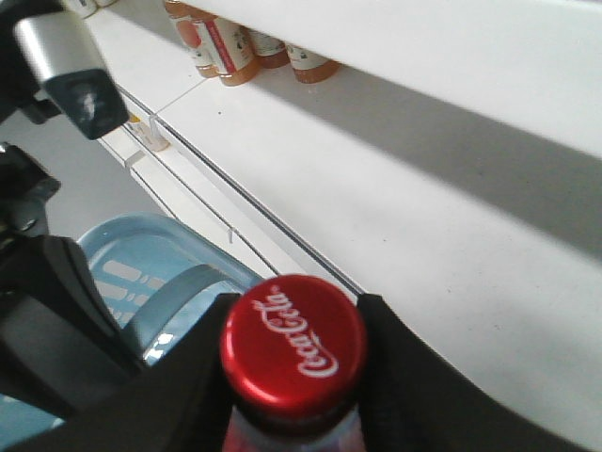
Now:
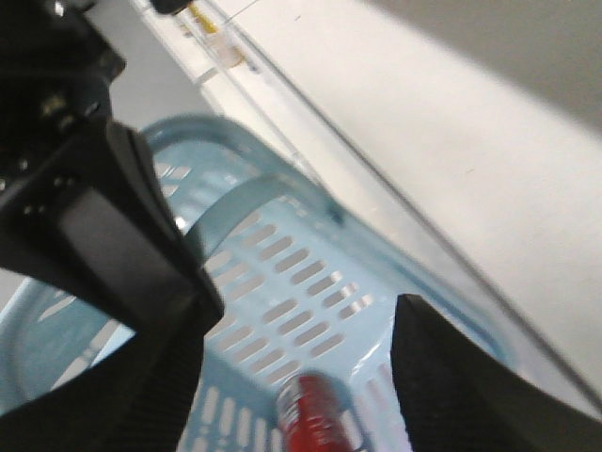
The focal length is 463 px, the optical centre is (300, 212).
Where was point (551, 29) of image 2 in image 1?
[435, 115]
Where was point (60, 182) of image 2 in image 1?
moved
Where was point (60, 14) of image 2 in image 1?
moved
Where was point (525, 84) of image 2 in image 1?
[419, 162]
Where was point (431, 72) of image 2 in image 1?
[342, 156]
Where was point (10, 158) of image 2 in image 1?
moved
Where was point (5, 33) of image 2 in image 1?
moved
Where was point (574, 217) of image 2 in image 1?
[471, 274]
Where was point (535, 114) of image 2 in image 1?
[430, 188]
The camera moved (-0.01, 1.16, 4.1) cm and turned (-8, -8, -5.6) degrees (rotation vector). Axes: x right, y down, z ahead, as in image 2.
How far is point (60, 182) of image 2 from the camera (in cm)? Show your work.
Same point in image 1: it moved, so can't triangulate
Estimated depth ≈ 13.4 cm
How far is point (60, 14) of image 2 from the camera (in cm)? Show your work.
Same point in image 1: it moved, so can't triangulate
Estimated depth ≈ 13.3 cm
